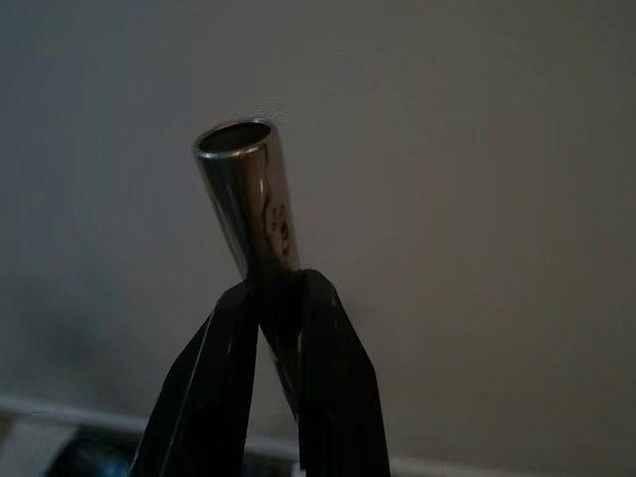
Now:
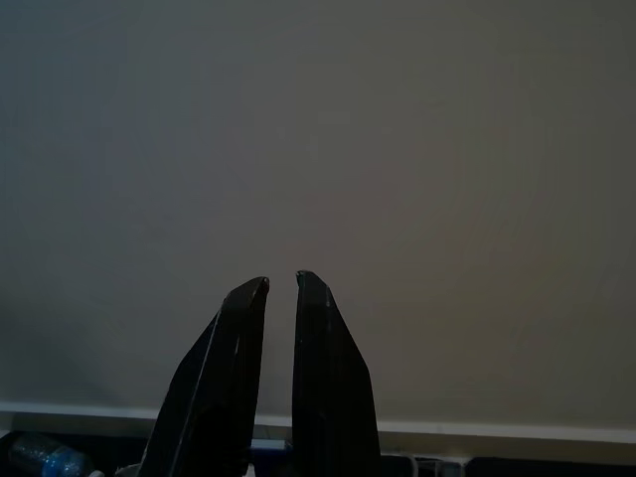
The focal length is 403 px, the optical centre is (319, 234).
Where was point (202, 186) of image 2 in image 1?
[228, 254]
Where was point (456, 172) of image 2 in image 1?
[536, 244]
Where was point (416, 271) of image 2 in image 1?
[483, 349]
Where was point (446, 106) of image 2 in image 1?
[522, 169]
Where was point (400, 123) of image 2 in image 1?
[460, 190]
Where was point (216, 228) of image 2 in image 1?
hidden
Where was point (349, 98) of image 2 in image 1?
[392, 163]
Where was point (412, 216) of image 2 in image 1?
[477, 291]
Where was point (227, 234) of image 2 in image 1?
hidden
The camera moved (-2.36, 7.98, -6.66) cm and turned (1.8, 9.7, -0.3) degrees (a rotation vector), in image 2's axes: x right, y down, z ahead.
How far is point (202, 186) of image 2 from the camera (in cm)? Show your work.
In image 1: (228, 254)
Lens distortion: small
Corrected for the turn = (228, 254) rotated by (-1.8, -9.7, 0.3) degrees = (152, 268)
Disparity in y = 268 - 186 = 82 px
Pixels from centre = 268 - 234 = 34 px
Depth = (focal length * move down - pixels from centre * move ahead) / disparity = (403 * 7.98 - 34 * (-6.66)) / 82 = (3215.94 - (-226.44)) / 82 = 3442.38 / 82 = 42.0 cm
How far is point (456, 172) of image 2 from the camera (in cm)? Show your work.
In image 1: (536, 244)
Lens distortion: small
Corrected for the turn = (536, 244) rotated by (-1.8, -9.7, 0.3) degrees = (455, 256)
Disparity in y = 256 - 172 = 84 px
Pixels from centre = 256 - 234 = 22 px
Depth = (focal length * move down - pixels from centre * move ahead) / disparity = (403 * 7.98 - 22 * (-6.66)) / 84 = (3215.94 - (-146.52)) / 84 = 3362.46 / 84 = 40.0 cm
